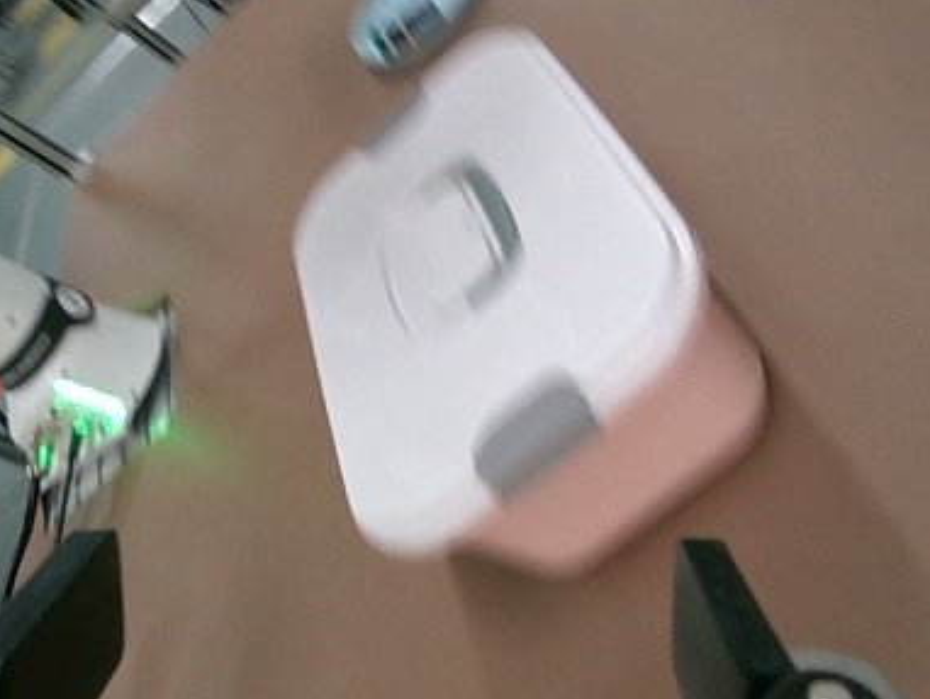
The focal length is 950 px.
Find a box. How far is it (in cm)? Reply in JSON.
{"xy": [536, 368], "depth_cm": 47.2}
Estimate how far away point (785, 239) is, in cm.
60.3
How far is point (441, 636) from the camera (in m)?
0.61
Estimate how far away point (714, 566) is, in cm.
13.5
